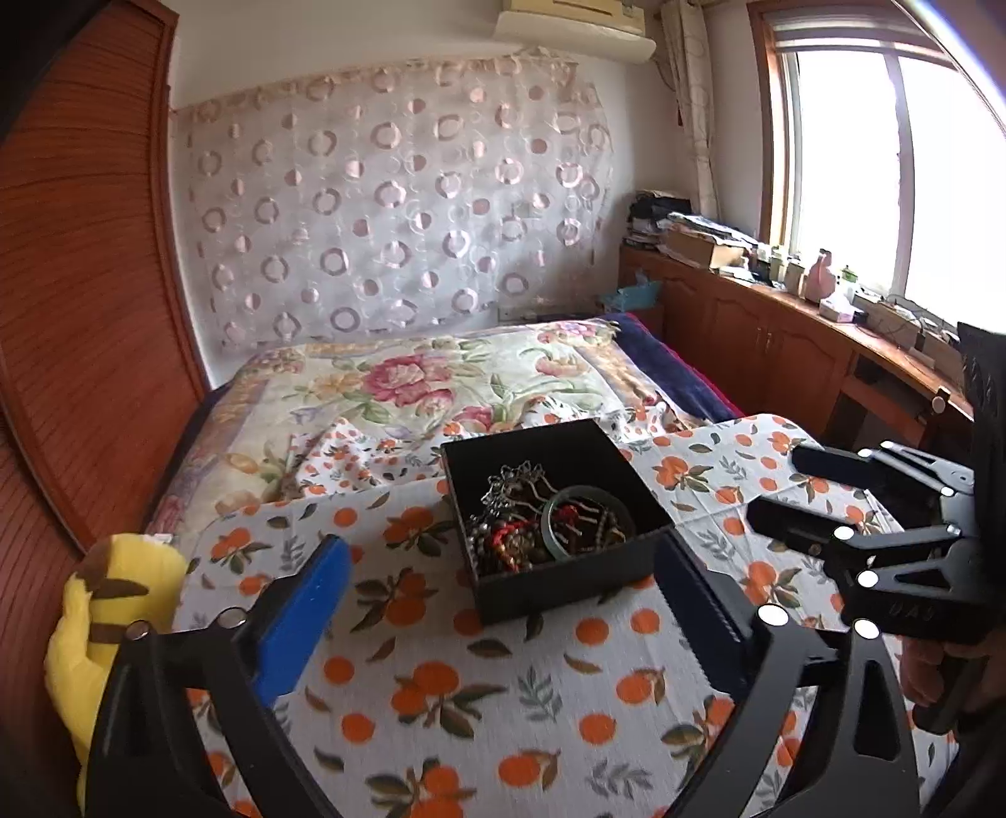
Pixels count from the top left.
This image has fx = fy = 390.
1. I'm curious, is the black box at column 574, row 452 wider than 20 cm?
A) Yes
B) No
B) No
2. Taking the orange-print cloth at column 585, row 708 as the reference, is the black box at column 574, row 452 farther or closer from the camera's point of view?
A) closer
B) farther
B) farther
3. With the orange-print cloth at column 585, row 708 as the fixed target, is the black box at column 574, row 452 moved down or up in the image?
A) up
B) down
B) down
